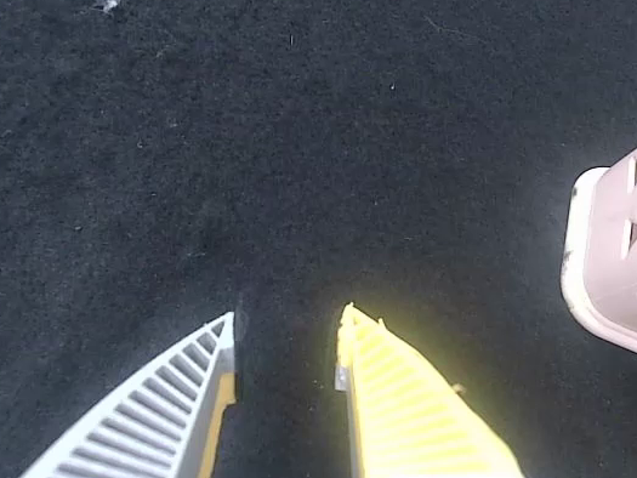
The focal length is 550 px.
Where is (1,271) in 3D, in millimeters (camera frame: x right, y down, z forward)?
(-87, 9, 150)

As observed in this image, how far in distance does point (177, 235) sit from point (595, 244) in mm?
135

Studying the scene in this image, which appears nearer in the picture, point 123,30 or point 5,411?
point 5,411

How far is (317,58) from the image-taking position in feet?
0.68

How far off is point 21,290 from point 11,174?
36mm

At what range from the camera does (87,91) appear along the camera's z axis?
0.18 m

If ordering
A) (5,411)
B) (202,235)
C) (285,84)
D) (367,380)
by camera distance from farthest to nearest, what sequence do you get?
(285,84) → (202,235) → (5,411) → (367,380)

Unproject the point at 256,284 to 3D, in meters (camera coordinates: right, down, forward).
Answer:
(-0.019, 0.014, 0.168)

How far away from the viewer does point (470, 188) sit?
0.20 meters

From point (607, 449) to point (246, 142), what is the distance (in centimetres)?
15.1

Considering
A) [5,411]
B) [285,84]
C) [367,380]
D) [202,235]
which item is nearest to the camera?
[367,380]

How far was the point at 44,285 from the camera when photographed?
151 millimetres

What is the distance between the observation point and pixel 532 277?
193mm

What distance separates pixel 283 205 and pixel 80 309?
6.9cm

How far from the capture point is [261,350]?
16.1 cm

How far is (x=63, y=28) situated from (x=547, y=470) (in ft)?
0.68

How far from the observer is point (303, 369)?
0.16m

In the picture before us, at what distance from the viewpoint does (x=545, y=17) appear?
24.6cm

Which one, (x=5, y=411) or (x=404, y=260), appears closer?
(x=5, y=411)

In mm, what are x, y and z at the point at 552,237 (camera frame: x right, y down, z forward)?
(84, -1, 202)

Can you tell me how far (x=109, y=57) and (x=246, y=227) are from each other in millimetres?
74

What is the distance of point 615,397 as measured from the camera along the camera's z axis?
183mm

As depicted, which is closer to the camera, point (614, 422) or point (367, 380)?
point (367, 380)
